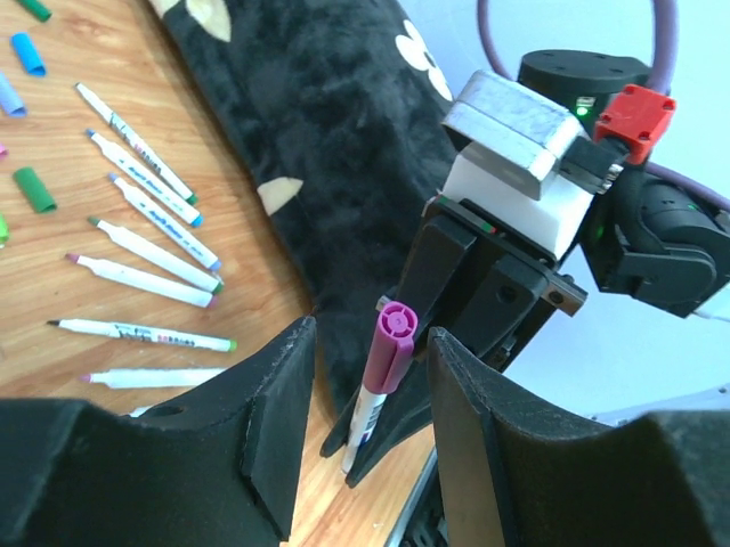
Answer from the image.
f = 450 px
- Based on this photo, what's the distance between the purple cap seen at x=391, y=348 and the white pen seen at x=112, y=150?
- 0.336 metres
- how wide would u say the purple cap seen at x=391, y=348 is
- 0.012 metres
- Can you tell how far the purple cap seen at x=391, y=348 is from the camera?
- 0.133 metres
- Let me know the depth of the white pen seen at x=112, y=150.
- 0.358 metres
